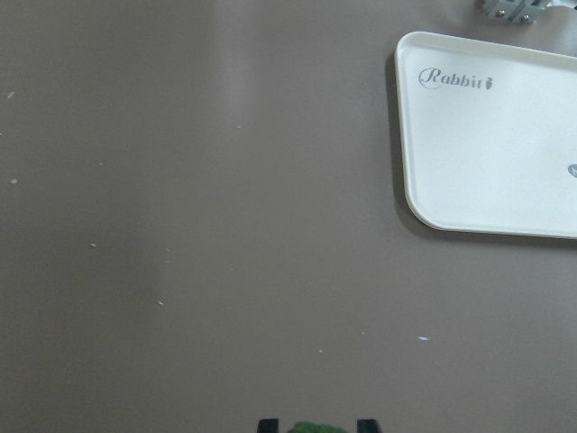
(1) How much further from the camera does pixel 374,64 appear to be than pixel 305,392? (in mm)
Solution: 120 mm more distance.
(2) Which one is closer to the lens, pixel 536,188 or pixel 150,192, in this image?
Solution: The nearer one is pixel 150,192.
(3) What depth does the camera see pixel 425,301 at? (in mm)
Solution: It's roughly 353 mm from the lens.
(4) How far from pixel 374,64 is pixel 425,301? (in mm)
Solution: They're about 242 mm apart.
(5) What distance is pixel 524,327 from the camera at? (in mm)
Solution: Depth: 362 mm.
